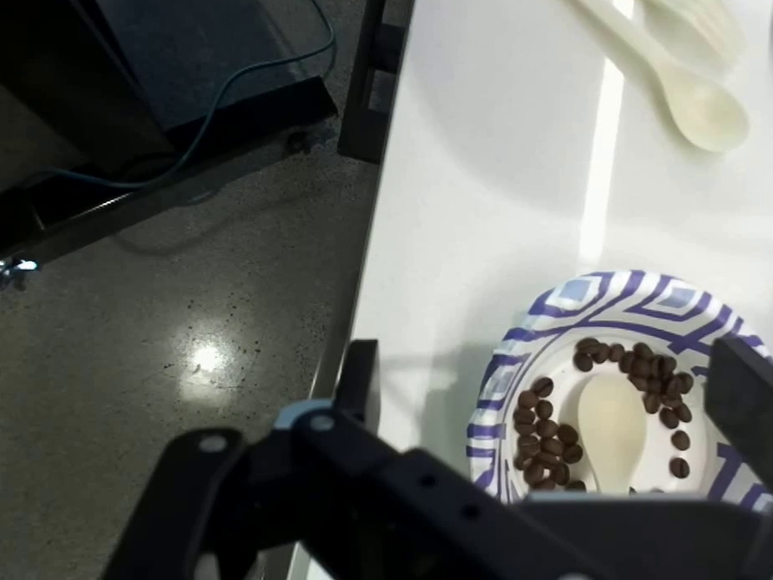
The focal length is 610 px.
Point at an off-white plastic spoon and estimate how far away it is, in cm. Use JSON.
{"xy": [612, 415], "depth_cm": 29.2}
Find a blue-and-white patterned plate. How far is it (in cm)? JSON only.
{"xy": [626, 307], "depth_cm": 27.3}
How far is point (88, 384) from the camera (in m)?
1.060
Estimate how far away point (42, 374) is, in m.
1.053
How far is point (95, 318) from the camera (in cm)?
107.5
